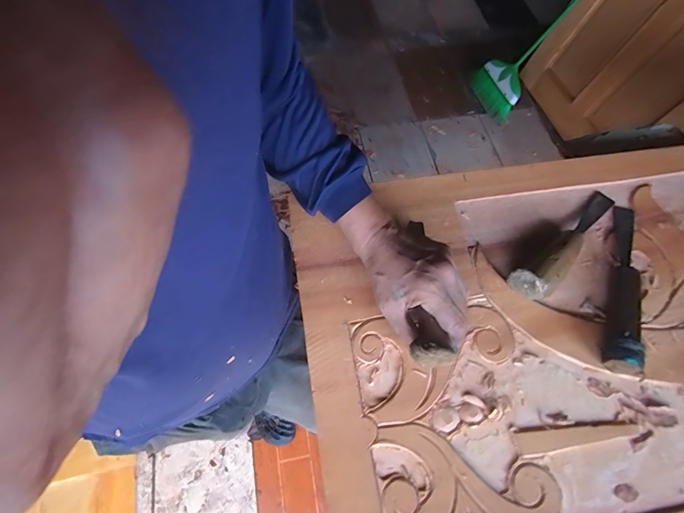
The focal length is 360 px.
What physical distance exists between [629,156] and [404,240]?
372mm

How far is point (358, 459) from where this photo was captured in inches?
13.59

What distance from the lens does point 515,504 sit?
0.335 m

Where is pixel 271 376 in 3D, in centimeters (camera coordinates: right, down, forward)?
(-9.8, 16.5, 49.5)

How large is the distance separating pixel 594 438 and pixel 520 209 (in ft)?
0.889

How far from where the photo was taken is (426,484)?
13.40 inches

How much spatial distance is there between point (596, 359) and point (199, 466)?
3.812 ft

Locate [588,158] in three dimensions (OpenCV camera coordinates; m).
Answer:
(0.348, -0.139, 0.505)

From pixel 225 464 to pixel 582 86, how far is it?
2.038 m

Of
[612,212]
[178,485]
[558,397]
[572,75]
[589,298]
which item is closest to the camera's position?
[558,397]

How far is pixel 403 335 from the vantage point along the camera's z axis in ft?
1.217

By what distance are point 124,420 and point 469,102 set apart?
2.003 metres

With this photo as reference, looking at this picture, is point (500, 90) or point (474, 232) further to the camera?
point (500, 90)

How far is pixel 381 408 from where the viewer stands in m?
0.368

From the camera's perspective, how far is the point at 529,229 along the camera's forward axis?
0.461 m

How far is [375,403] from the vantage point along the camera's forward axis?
37.0 cm

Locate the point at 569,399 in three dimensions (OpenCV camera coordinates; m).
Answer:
(0.239, 0.150, 0.375)

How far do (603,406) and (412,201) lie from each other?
306 millimetres

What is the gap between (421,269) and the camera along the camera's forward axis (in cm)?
35.6

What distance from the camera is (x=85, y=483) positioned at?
931 mm

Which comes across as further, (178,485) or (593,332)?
(178,485)

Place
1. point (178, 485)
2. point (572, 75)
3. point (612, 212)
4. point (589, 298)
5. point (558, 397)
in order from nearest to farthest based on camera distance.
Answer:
point (558, 397) < point (589, 298) < point (612, 212) < point (178, 485) < point (572, 75)
